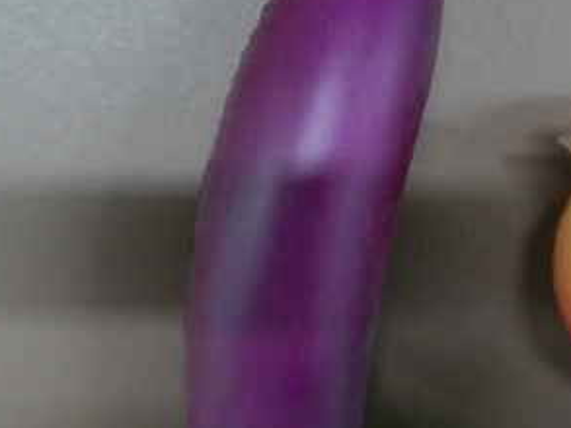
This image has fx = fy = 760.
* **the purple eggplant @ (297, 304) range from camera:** 14.2 cm
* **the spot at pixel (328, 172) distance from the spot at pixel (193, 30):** 5.4 cm
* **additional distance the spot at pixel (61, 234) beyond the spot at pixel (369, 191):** 2.9 cm
